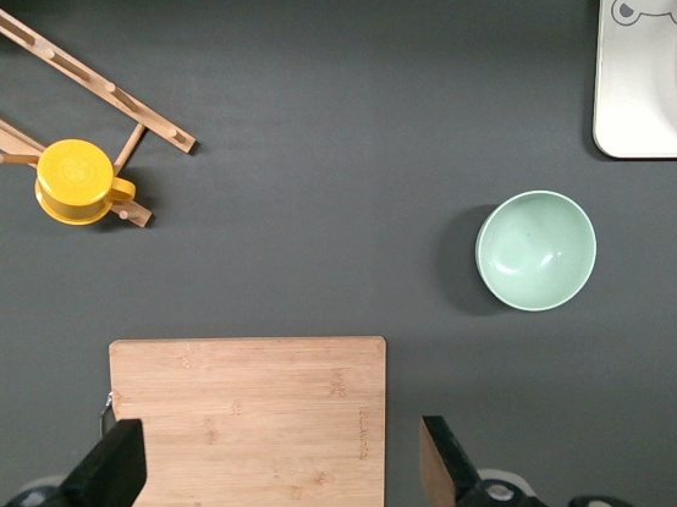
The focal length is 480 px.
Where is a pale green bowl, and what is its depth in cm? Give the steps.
Pixel: (537, 240)
Edges: (482, 278), (591, 224)
Size in pixels = √((591 − 482)² + (278 − 224)²) = 122 px
True size ≈ 13.2 cm
Distance = focal length × true size / size in pixels = 480 × 13.2 / 122 = 51.9 cm
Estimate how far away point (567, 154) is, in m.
0.574
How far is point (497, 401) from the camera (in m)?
0.601
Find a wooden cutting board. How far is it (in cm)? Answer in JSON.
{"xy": [265, 428], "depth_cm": 58.1}
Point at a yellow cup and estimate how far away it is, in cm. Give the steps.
Pixel: (78, 185)
Edges: (45, 150), (104, 214)
Size in pixels = √((104 − 45)² + (214 − 150)²) = 87 px
True size ≈ 8.7 cm
Distance = focal length × true size / size in pixels = 480 × 8.7 / 87 = 48.0 cm
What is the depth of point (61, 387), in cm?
58.1
